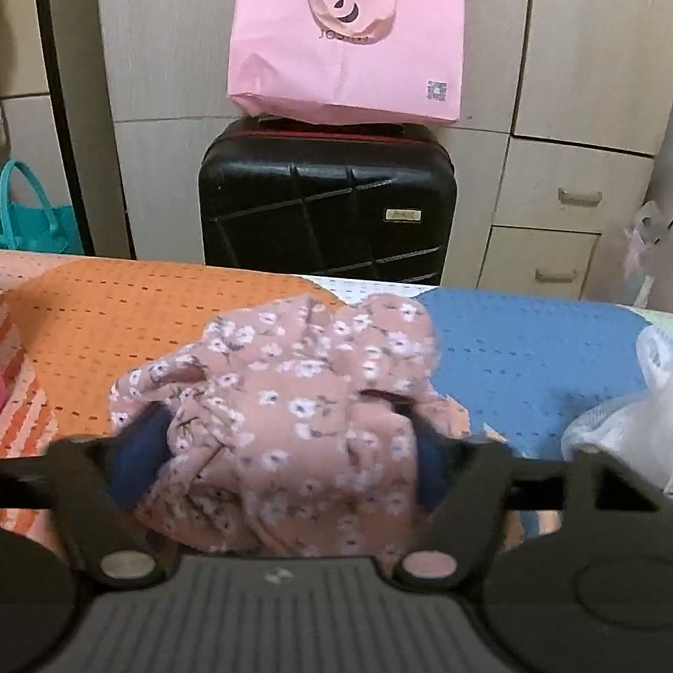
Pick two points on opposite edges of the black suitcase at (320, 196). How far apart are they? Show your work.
Physical span ≈ 34.4 cm
Edges: (198, 187), (454, 207)
Span in the image = √((454 − 198)² + (207 − 187)²) = 257 px
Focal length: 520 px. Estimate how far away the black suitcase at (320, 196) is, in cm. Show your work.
Distance from the camera = focal length × physical span / span in the image = 520 × 34.4 / 257 = 69.6 cm
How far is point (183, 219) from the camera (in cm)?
95.1
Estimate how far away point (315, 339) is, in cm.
14.4
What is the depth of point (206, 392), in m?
0.132
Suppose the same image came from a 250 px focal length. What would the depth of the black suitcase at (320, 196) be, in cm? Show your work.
Distance from the camera = focal length × physical span / span in the image = 250 × 34.4 / 257 = 33.5 cm
